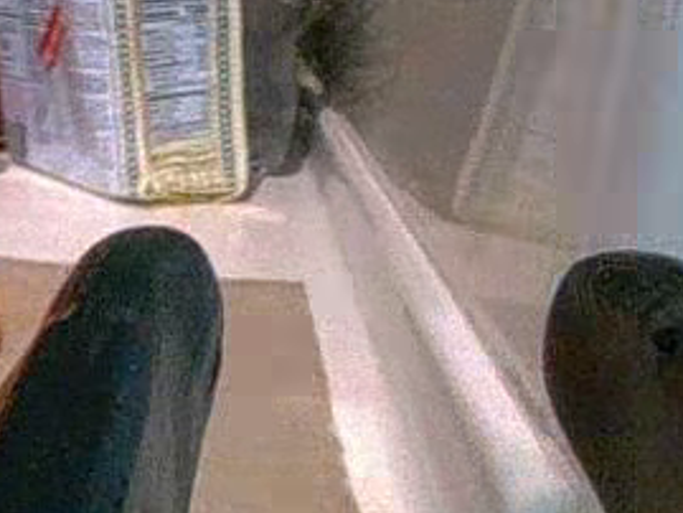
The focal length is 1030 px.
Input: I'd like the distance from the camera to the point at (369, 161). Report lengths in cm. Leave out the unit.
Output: 47.6
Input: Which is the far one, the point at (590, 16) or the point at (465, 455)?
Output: point at (465, 455)
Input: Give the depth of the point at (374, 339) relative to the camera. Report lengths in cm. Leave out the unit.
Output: 31.3
